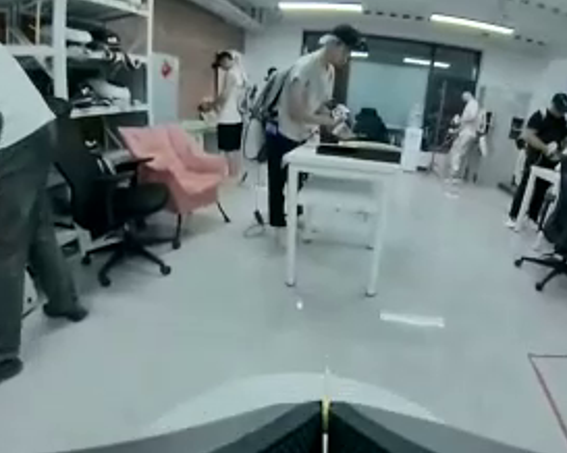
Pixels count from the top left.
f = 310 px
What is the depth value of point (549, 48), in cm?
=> 408 centimetres
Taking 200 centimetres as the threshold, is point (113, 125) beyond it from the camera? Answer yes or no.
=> Yes
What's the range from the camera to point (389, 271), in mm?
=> 2093 millimetres
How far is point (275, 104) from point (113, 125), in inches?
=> 72 inches
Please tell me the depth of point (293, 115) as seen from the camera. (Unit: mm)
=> 2039 millimetres
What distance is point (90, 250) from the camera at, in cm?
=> 216 centimetres
